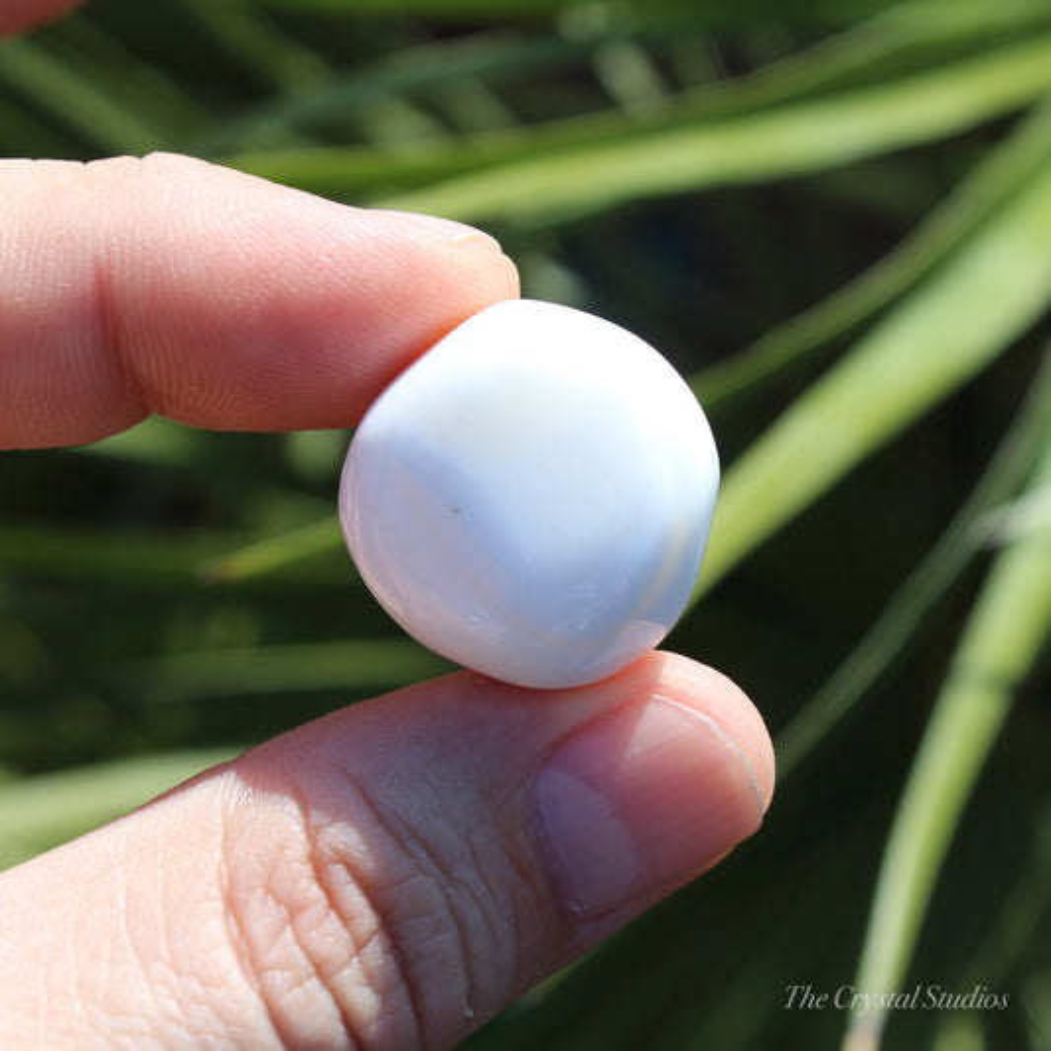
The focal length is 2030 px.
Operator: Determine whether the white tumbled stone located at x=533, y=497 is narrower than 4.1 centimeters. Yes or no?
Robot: Yes.
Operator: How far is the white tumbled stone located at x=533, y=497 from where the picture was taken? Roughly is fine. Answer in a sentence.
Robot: The white tumbled stone located at x=533, y=497 is at a depth of 0.13 meters.
